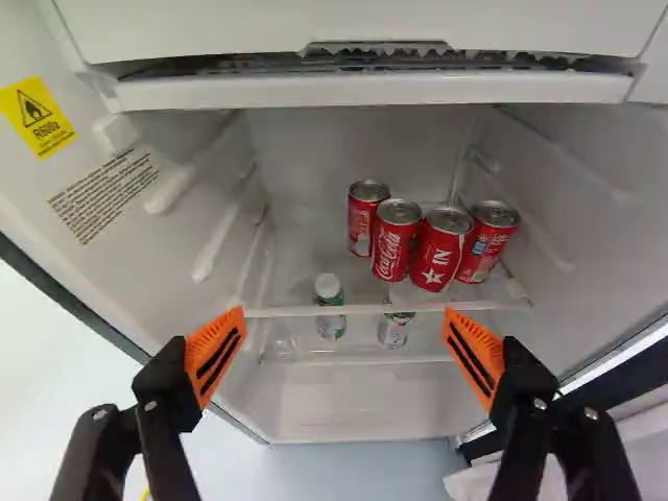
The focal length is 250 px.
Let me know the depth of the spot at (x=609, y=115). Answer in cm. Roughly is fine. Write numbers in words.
Twenty-one centimetres.
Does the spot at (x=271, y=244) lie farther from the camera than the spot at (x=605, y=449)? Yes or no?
Yes.
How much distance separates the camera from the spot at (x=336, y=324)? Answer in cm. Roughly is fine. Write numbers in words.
Forty-five centimetres.
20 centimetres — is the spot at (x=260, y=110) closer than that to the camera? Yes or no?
No.
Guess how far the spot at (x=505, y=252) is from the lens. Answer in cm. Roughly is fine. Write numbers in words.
Thirty-six centimetres.
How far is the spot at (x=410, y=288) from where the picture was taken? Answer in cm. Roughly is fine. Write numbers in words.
Thirty-six centimetres.
